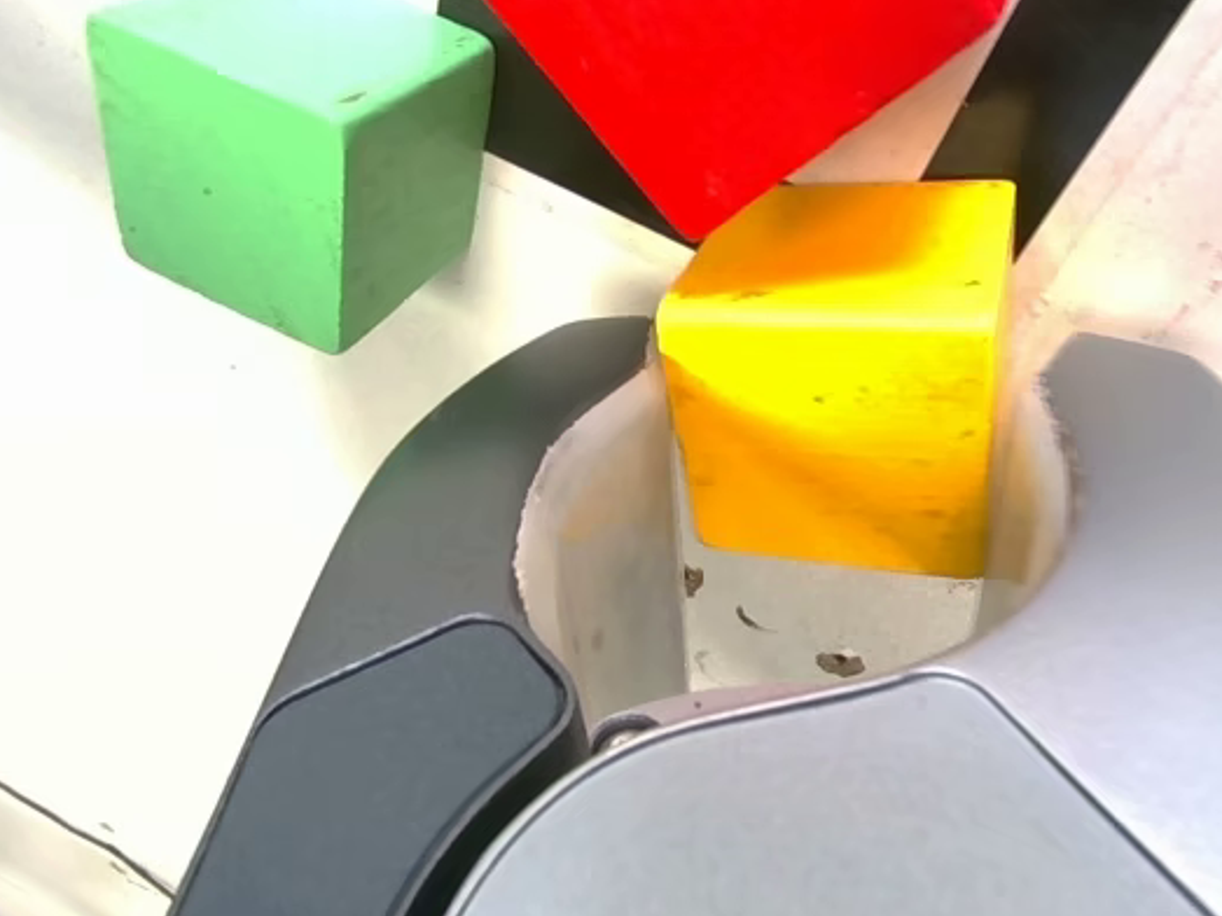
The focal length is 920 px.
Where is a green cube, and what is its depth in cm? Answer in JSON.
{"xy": [295, 118], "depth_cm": 11.6}
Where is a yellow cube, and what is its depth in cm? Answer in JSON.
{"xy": [830, 330], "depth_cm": 10.5}
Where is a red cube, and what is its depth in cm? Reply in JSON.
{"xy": [725, 8], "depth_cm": 8.9}
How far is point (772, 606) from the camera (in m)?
0.196
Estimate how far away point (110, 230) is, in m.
0.202
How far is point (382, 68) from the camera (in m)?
0.126
